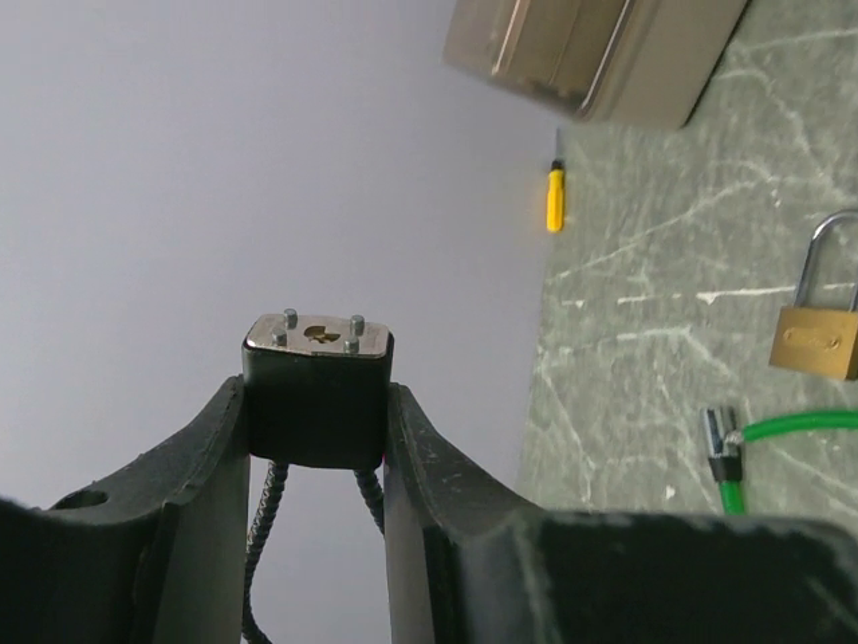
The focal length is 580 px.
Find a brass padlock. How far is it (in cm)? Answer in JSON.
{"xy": [819, 334], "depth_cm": 39.0}
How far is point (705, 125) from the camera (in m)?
0.54
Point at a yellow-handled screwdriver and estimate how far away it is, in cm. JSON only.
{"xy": [555, 195], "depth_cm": 76.8}
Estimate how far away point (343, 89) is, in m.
0.74
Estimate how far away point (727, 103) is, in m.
0.52
